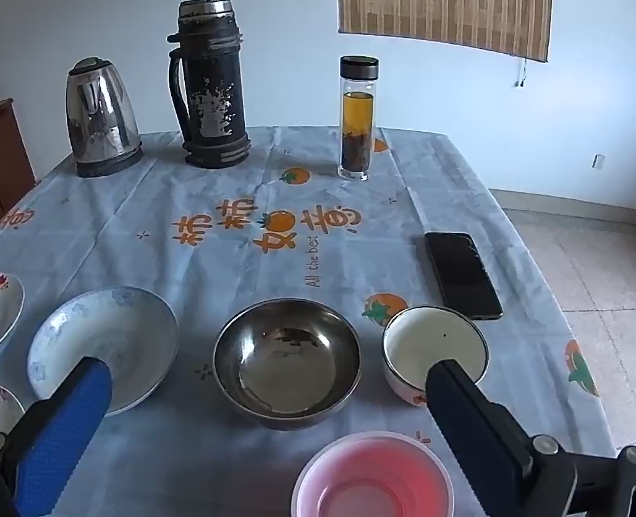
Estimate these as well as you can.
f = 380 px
estimated 3D distance, the surface at [33, 30] to the surface at [104, 169]: 1.911 metres
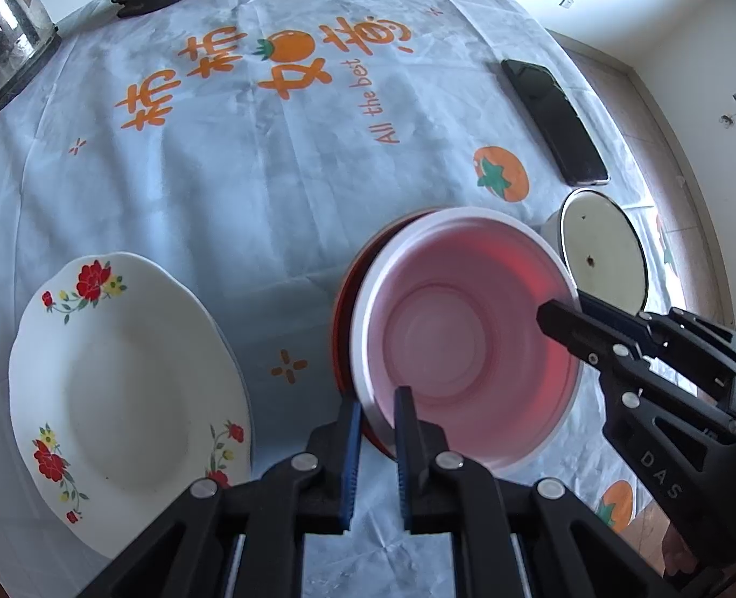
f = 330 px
estimated 3D distance, the surface at [405, 335] to the surface at [395, 248]: 0.059 metres
